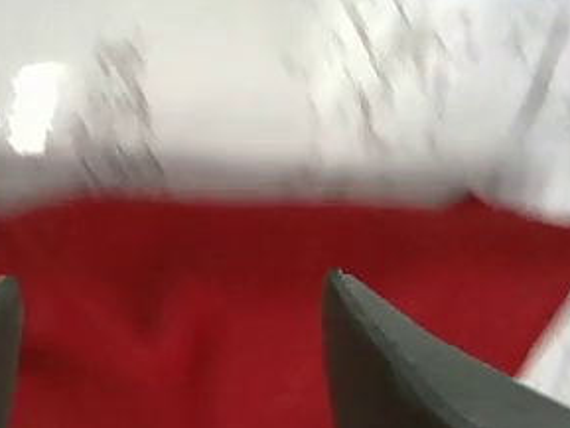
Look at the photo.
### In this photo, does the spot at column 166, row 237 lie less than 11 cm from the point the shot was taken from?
no

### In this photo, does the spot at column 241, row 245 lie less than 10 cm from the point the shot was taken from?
no

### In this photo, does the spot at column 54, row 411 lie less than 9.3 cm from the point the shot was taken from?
no

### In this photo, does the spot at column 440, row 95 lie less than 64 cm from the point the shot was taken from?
yes

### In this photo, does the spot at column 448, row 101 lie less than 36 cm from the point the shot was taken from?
yes

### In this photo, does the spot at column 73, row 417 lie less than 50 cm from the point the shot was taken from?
yes

